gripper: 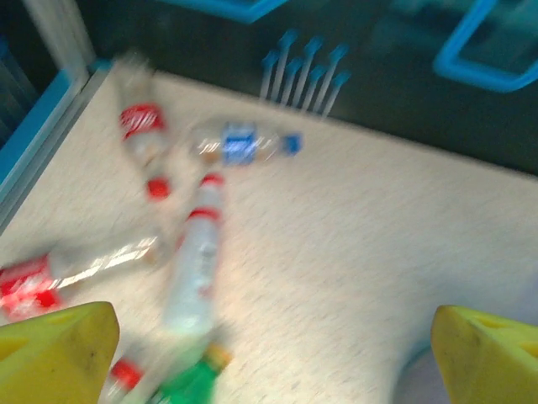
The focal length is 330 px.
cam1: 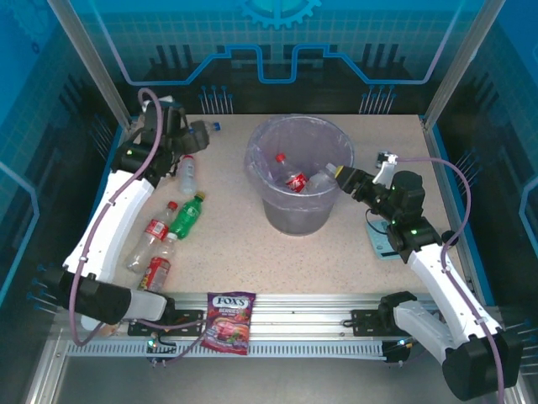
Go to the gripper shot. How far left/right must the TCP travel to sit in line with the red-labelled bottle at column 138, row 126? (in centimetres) 18.1 cm left
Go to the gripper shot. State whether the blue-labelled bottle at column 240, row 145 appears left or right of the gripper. left
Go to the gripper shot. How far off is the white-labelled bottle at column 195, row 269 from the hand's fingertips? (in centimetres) 28.1 cm
